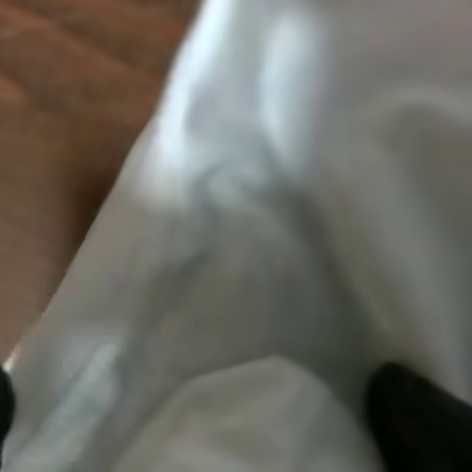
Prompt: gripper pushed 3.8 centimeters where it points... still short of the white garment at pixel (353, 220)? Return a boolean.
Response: False

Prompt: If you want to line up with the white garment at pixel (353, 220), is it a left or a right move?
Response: right

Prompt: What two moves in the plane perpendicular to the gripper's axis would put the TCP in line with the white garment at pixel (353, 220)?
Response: Right: 3.7 centimeters, then up: 3.4 centimeters

